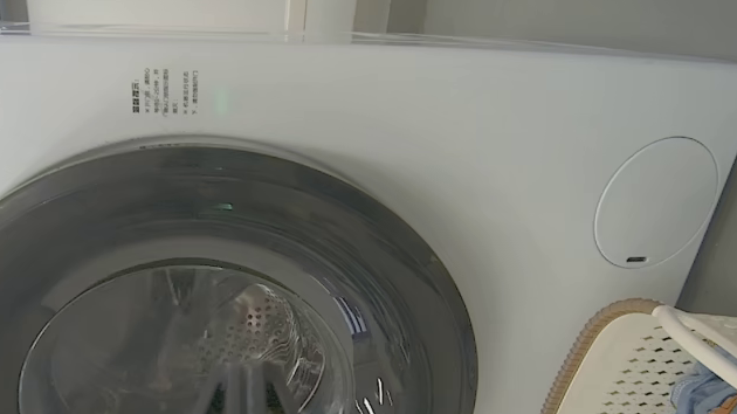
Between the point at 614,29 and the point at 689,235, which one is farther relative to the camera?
the point at 614,29

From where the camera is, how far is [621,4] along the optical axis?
0.663 meters

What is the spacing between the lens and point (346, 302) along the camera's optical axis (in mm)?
419

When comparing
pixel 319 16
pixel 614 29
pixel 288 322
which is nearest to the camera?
pixel 288 322

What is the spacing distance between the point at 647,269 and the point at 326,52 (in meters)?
0.322

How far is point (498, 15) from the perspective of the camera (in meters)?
0.890

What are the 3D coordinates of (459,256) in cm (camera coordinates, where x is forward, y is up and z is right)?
(47.1, -3.9, 6.8)

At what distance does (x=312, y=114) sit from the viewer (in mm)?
396

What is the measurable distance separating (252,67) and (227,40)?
2.3 centimetres

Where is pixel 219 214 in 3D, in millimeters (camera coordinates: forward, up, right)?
(361, -4, -94)

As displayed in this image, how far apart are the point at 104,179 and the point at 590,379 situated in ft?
1.374

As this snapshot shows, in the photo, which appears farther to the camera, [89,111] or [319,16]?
[319,16]

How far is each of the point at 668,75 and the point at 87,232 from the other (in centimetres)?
40.7

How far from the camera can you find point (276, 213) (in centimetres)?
36.9

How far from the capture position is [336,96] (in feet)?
1.300

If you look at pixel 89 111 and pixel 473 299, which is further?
pixel 473 299

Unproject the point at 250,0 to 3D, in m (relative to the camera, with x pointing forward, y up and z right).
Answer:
(1.099, 0.383, -0.218)

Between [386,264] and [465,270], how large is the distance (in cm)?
9.7

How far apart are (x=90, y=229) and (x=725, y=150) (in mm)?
464

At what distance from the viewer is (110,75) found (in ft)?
1.153

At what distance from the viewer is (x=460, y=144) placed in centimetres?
43.4

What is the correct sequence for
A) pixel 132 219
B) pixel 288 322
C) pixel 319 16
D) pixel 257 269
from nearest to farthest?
pixel 132 219, pixel 257 269, pixel 288 322, pixel 319 16

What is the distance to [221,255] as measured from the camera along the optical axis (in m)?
0.387
